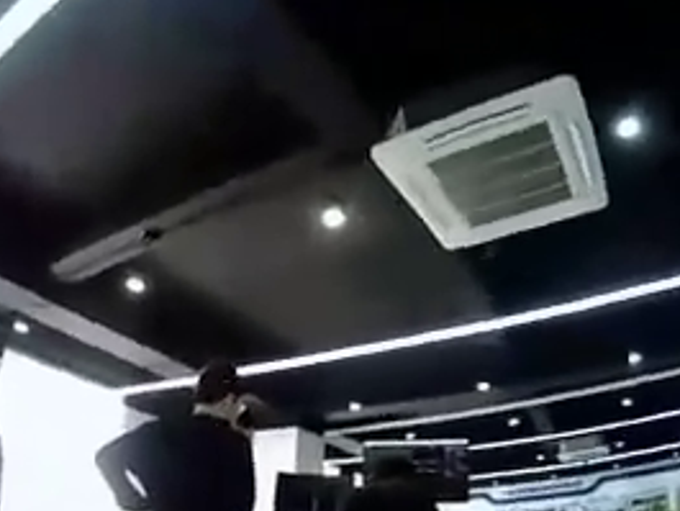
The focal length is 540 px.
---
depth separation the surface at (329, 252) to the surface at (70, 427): 3.6 ft
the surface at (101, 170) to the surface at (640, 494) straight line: 22.0 ft
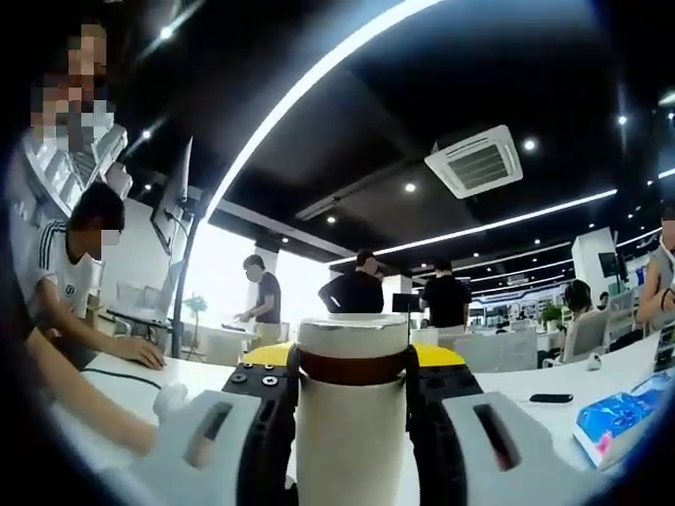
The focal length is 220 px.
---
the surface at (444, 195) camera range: 10.6 ft
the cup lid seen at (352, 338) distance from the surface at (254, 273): 8.4 ft
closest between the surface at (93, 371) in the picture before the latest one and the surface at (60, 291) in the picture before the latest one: the surface at (60, 291) in the picture before the latest one
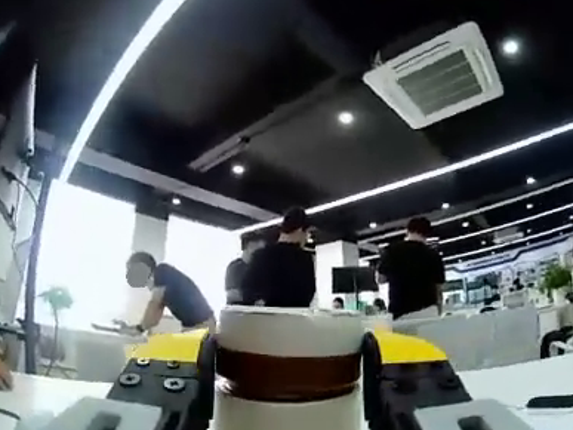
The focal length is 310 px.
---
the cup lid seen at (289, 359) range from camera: 0.3 ft
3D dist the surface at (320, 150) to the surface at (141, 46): 7.9 ft
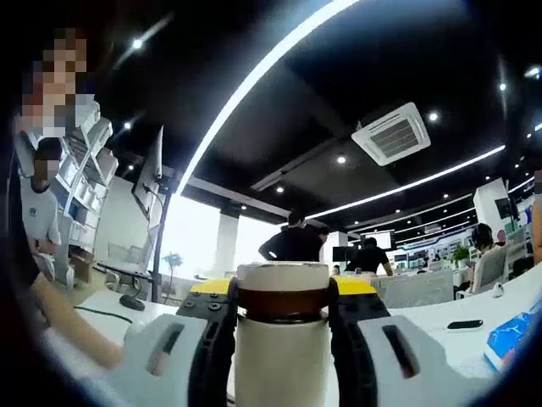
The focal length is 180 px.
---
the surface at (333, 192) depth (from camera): 13.5 ft
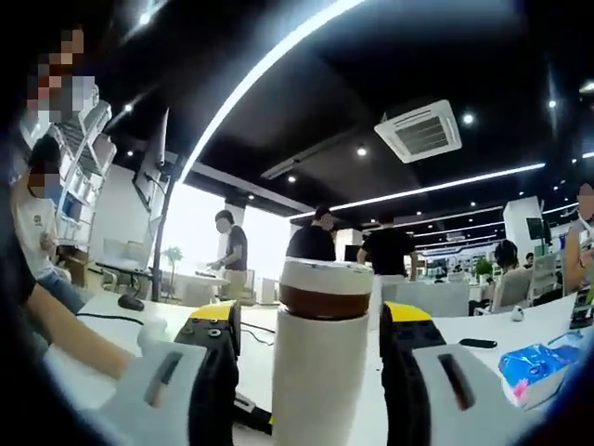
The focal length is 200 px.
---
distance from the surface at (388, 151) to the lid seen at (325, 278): 10.6 ft
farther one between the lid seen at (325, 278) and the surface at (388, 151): the surface at (388, 151)
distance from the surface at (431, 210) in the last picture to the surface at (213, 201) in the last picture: 19.0 ft
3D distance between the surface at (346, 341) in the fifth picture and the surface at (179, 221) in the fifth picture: 14.9 ft
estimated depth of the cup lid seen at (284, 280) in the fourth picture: 0.3 ft
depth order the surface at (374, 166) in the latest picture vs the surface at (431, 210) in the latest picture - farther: the surface at (431, 210) in the latest picture
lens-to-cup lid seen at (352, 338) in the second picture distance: 0.3 ft
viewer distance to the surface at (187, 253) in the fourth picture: 12.8 ft
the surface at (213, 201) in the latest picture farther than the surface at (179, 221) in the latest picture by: 2.6 ft
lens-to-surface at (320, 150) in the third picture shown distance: 11.9 ft
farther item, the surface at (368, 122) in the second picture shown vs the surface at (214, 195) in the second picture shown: the surface at (214, 195) in the second picture shown
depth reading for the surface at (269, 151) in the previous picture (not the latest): 10.1 ft
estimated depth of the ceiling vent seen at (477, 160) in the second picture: 6.8 ft
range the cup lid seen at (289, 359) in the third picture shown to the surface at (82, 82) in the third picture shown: 10.5 ft
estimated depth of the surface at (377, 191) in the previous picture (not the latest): 12.7 ft
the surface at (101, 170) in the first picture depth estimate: 9.6 ft
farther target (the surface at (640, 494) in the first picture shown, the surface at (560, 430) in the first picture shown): the surface at (560, 430) in the first picture shown
